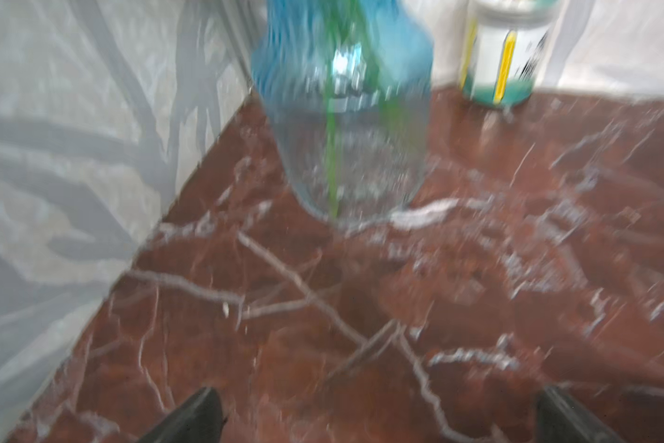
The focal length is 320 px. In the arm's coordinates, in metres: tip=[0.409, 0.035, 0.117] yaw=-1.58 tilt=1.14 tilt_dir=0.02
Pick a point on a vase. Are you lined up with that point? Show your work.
Vase: at (343, 55)
Where the gripper would land if lowered vertically: (387, 442)
Gap right in the picture ~ -0.017 m
Gap up in the picture ~ 0.155 m
Picture right, in the arm's axes = (cos(yaw), sin(yaw)) = (cos(-1.58), sin(-1.58)) = (-0.009, -1.000)
Picture up, in the arm's axes = (-sin(yaw), cos(yaw)) = (1.000, -0.009)
Move = gap right * picture right + gap up * picture up = -0.017 * (-0.009, -1.000) + 0.155 * (1.000, -0.009) = (0.155, 0.016) m
Target = tip + move = (0.409, 0.035) + (0.155, 0.016) = (0.564, 0.051) m
Length of the move = sqrt(0.155**2 + 0.016**2) = 0.156 m
Lined up (within 0.02 m)? 0.156 >= 0.02, so no
